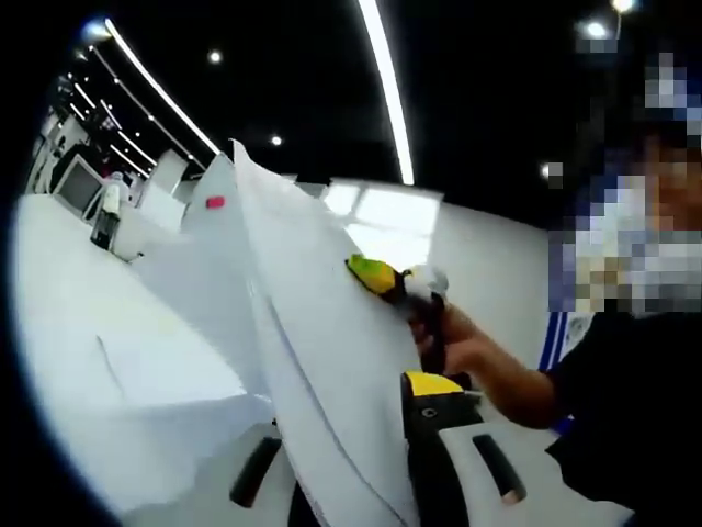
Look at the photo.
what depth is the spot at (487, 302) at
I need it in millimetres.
Maybe 2282 millimetres.

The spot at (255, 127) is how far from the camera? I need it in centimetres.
Estimated at 285.6 centimetres.

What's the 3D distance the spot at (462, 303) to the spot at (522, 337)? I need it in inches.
It's about 32.0 inches.

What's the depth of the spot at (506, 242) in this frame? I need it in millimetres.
I'd estimate 2462 millimetres.

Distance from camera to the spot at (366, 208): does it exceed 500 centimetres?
no

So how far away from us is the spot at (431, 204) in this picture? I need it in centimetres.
Maybe 288.3 centimetres.

